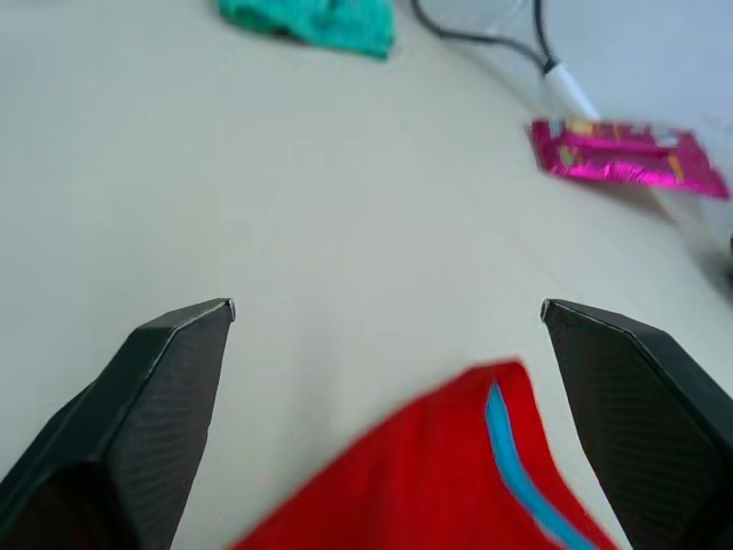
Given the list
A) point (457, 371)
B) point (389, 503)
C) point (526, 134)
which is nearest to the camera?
point (389, 503)

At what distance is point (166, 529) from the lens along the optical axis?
0.219 ft

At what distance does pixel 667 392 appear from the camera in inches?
2.43

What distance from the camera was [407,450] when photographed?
0.18m

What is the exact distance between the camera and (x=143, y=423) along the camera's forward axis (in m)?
0.06

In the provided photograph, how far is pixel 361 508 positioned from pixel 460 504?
41 mm

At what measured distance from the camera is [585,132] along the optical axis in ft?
1.81

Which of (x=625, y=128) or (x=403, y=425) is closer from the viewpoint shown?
(x=403, y=425)

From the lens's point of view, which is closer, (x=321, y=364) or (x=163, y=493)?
(x=163, y=493)

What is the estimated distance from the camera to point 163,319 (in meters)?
0.08

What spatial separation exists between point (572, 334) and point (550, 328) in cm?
1.3

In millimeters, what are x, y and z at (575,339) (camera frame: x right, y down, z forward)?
(41, 13, 90)

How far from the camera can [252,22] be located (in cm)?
44.3

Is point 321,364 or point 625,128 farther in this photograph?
point 625,128

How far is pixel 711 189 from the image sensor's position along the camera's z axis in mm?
493

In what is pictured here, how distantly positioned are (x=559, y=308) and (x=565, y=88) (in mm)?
631

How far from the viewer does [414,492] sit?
0.17 m

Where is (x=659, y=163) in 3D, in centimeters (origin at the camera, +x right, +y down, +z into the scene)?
(33.3, -12.5, 51.2)

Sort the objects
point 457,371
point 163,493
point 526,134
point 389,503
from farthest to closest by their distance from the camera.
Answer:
point 526,134
point 457,371
point 389,503
point 163,493

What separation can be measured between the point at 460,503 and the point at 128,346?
0.487ft

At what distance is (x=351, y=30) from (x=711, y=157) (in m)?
0.48

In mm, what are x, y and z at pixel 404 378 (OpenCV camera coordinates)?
(17, 49, 209)

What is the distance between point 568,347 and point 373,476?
0.340 ft
